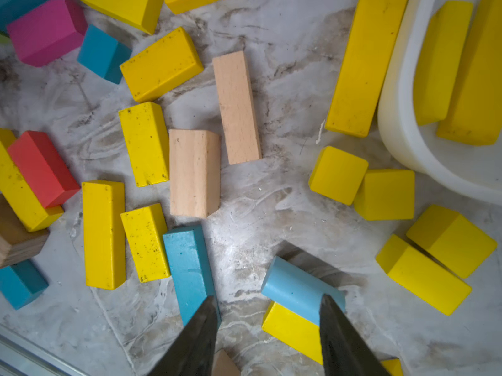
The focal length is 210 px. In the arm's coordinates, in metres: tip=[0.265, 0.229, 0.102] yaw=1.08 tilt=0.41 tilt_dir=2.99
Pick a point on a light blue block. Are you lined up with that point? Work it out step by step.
Light blue block: pixel (295, 283)
Going straight down, the gripper lands at: (284, 242)
Offset right in the image: about 0.010 m
Offset up in the image: about -0.019 m
Image right, in the arm's axes = (cos(yaw), sin(yaw)) = (cos(1.08), sin(1.08)) = (0.471, 0.882)
Image up, in the arm's axes = (-sin(yaw), cos(yaw)) = (-0.882, 0.471)
Move = offset right * image right + offset up * image up = 0.010 * (0.471, 0.882) + (-0.019) * (-0.882, 0.471) = (0.021, 0.000) m
New position = tip + move = (0.265, 0.229) + (0.021, 0.000) = (0.286, 0.229) m
Distance to move = sqrt(0.021^2 + 0.000^2) = 0.021 m
Lined up (within 0.02 m)? 0.021 >= 0.02, so no
